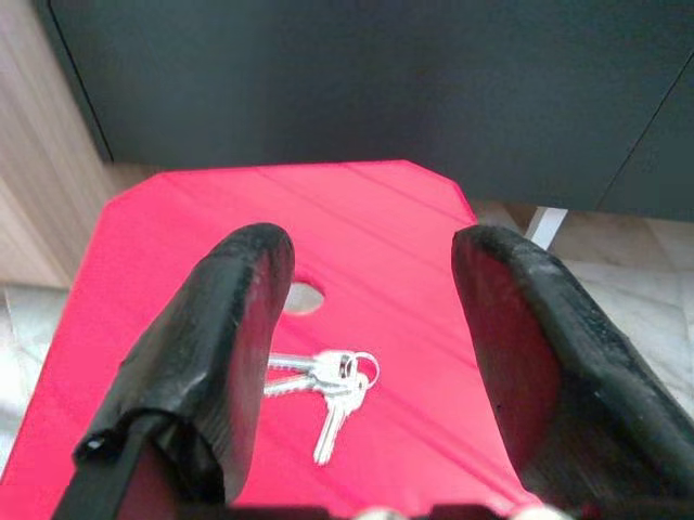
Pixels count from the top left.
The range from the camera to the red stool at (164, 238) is 27.6 centimeters.
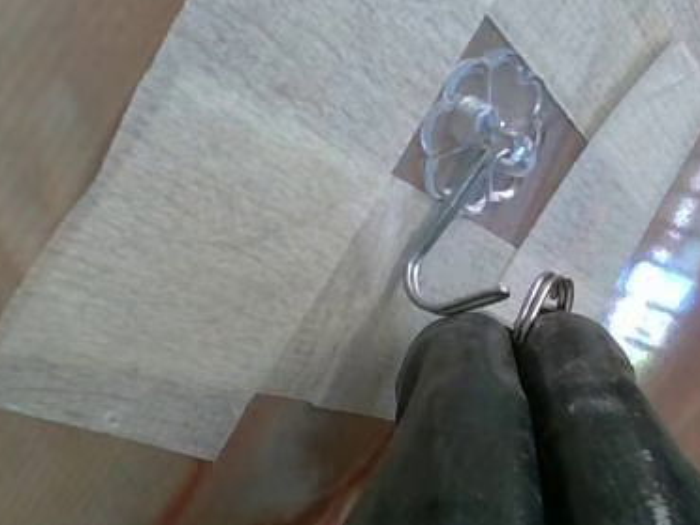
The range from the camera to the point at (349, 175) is 9.1 centimeters.
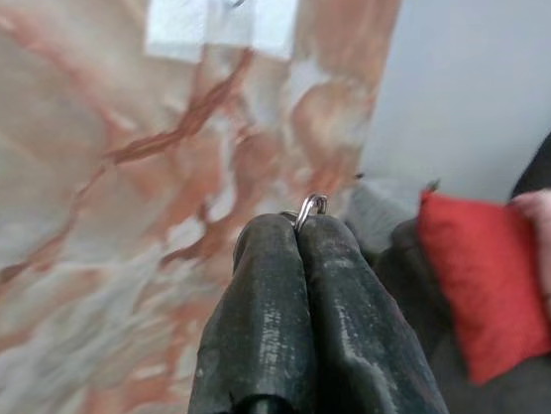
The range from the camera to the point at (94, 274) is 24.3 centimeters.
